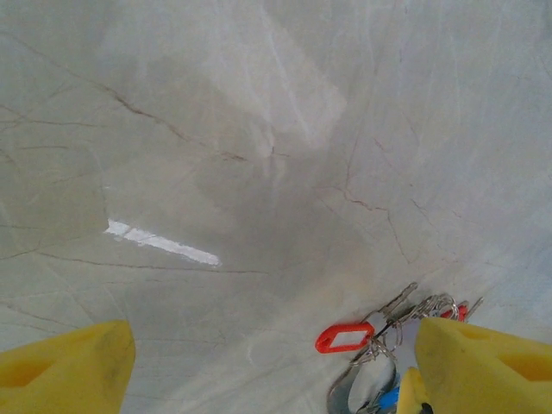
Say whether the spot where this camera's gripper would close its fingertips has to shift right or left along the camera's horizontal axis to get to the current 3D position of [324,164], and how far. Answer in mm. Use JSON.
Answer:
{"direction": "right", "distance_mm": 21}

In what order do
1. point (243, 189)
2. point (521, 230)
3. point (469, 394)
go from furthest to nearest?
1. point (521, 230)
2. point (243, 189)
3. point (469, 394)

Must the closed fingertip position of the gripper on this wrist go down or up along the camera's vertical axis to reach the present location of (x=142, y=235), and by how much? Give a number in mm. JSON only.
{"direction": "up", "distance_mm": 26}

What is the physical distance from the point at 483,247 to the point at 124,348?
26.7cm

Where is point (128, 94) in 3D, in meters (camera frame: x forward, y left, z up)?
(0.092, 0.039, 0.031)

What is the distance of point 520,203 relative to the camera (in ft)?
0.83

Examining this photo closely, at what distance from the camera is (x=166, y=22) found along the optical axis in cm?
8.8

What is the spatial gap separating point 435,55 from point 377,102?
32 millimetres

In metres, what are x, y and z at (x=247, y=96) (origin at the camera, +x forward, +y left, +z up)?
(0.108, 0.008, 0.036)

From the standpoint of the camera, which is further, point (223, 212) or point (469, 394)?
point (223, 212)

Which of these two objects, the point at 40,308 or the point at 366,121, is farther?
the point at 366,121

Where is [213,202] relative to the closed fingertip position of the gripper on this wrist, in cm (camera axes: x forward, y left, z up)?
(3.0, 2.2, 3.7)

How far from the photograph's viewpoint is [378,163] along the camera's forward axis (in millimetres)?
154

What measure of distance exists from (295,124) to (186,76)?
1.67 inches

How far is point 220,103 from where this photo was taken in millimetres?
105

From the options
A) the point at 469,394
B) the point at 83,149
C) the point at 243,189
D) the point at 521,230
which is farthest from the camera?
the point at 521,230

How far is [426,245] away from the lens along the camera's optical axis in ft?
0.70

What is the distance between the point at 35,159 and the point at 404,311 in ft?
0.80

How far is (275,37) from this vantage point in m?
0.10

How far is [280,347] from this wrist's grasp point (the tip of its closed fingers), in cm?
10.9

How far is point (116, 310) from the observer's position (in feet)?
0.41

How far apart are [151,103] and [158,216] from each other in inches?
1.48

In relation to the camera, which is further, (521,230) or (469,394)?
(521,230)

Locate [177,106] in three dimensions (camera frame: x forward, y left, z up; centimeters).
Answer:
(10.0, 2.8, 3.0)

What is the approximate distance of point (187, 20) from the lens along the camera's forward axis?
0.294 feet

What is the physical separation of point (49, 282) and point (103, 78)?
0.221 feet

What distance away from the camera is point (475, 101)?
16.6 cm
